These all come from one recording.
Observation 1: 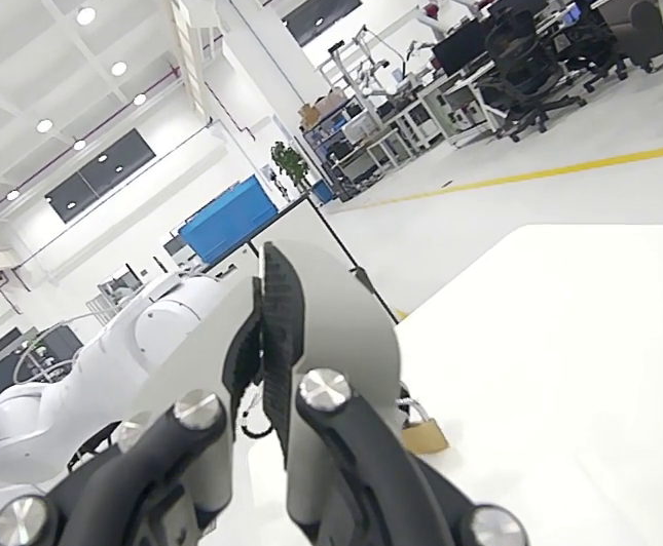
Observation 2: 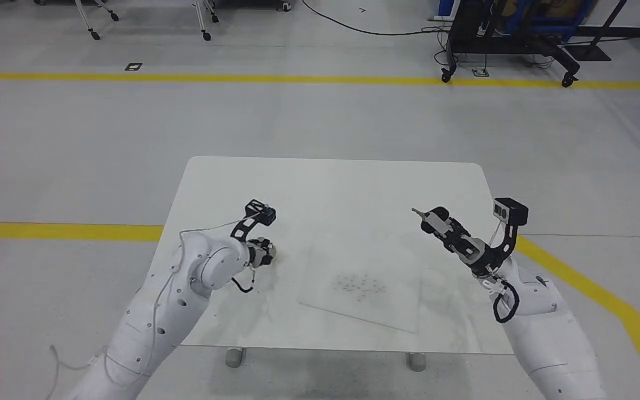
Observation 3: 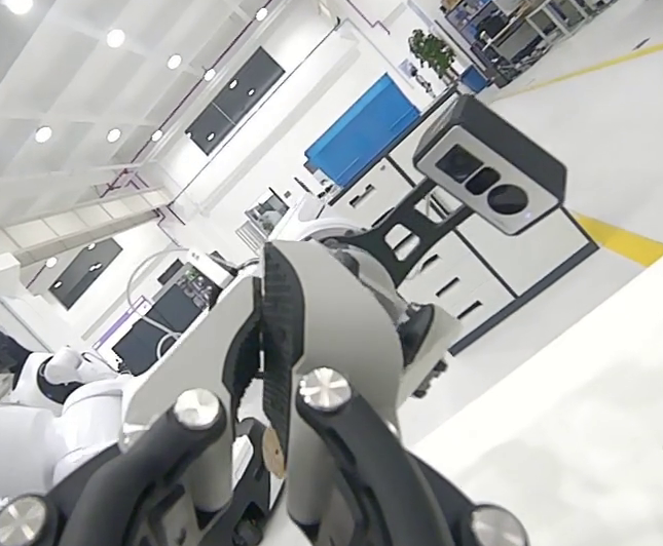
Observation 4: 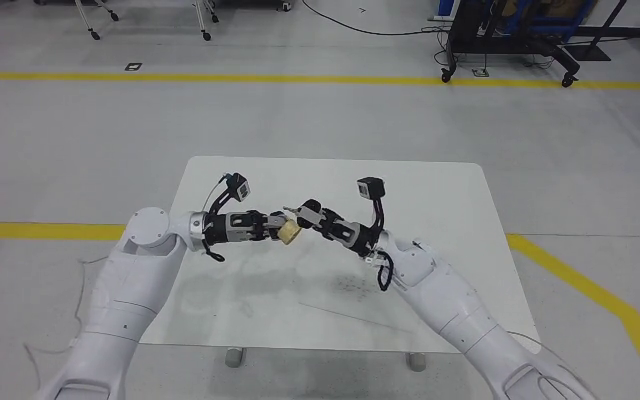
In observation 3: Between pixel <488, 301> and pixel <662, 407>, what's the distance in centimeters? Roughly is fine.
As the crow flies, pixel <488, 301> to pixel <662, 407> is 189 cm.
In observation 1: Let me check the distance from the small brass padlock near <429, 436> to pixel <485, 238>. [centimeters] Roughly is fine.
distance from the small brass padlock near <429, 436> to pixel <485, 238> is roughly 279 cm
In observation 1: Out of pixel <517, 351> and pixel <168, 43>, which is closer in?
Between pixel <517, 351> and pixel <168, 43>, the one that comes first in depth is pixel <517, 351>.
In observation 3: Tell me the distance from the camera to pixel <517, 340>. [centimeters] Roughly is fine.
From the look of it, pixel <517, 340> is 211 cm from the camera.
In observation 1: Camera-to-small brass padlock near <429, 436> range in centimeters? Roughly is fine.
The camera depth at the small brass padlock near <429, 436> is 52 cm.
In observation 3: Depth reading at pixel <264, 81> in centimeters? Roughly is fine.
Looking through the camera, pixel <264, 81> is about 643 cm away.
